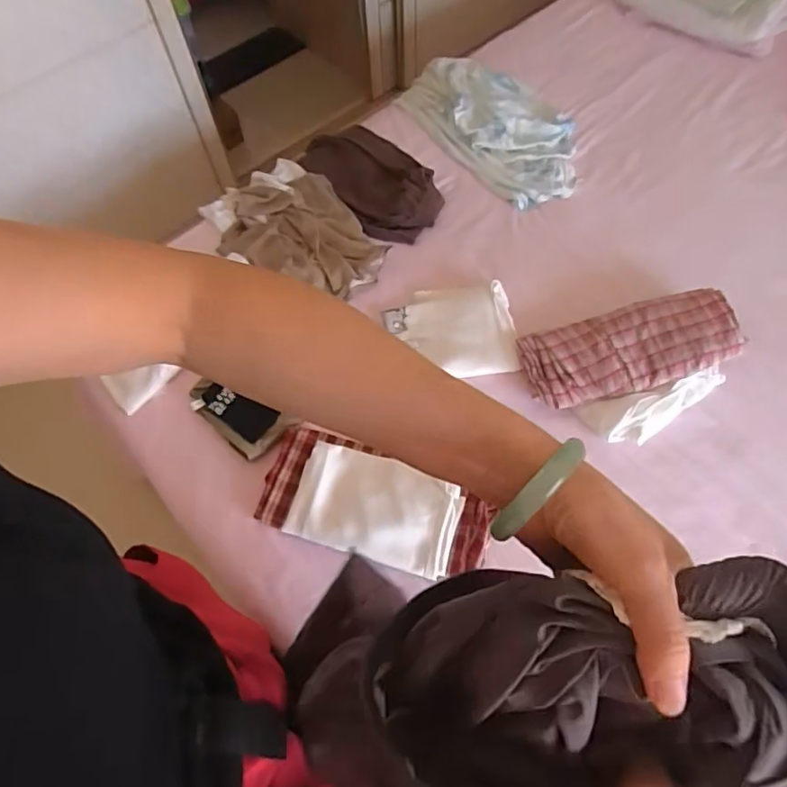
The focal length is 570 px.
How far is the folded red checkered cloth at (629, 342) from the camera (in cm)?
98.0
